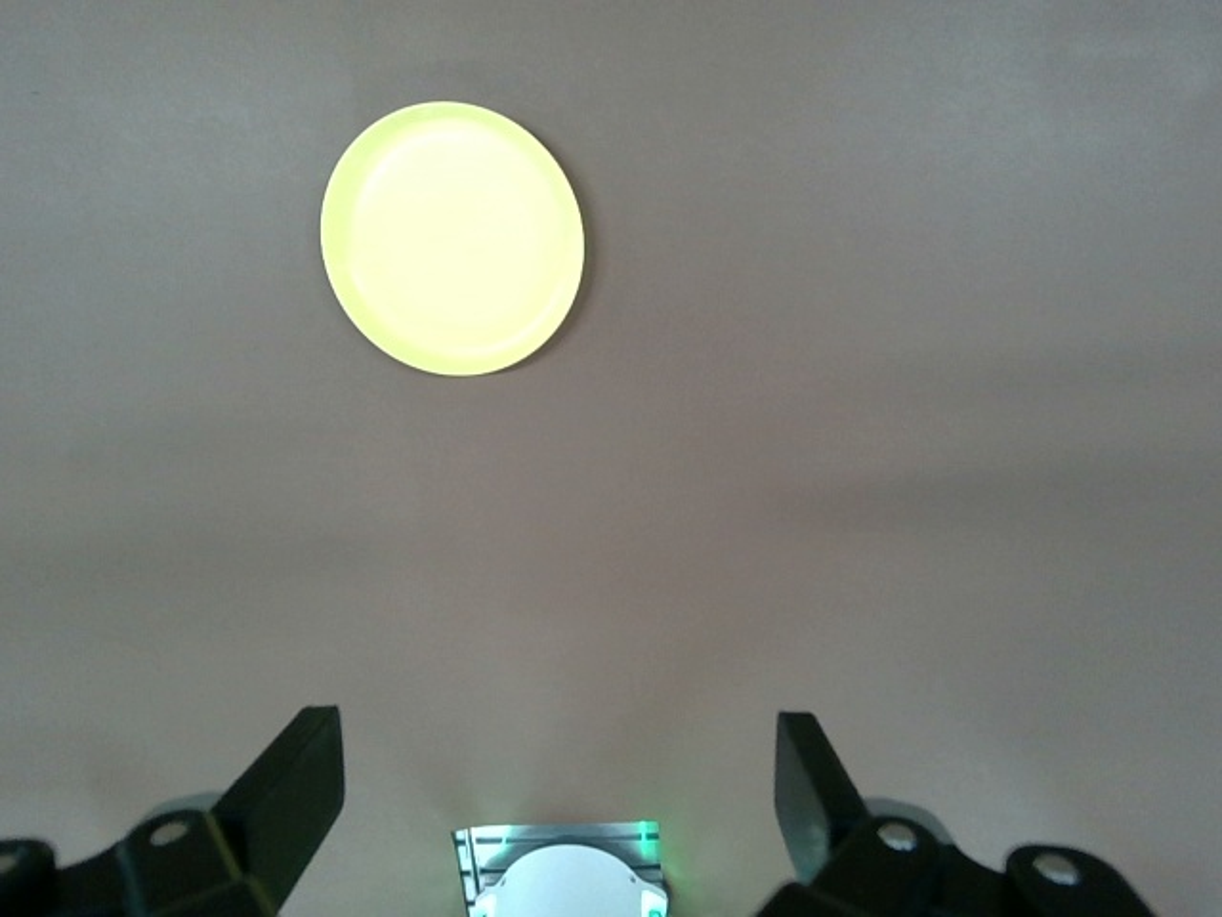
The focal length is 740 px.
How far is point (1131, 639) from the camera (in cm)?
62.6
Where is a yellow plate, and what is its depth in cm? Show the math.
Pixel: (453, 239)
Edge pixels: (452, 102), (452, 375)
Size in pixels = 375 - 102 = 273 px
Actual size ≈ 18.8 cm
Depth = focal length · actual size / size in pixels = 740 · 18.8 / 273 = 51.0 cm
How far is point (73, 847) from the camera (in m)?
0.718
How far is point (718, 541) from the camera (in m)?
0.605
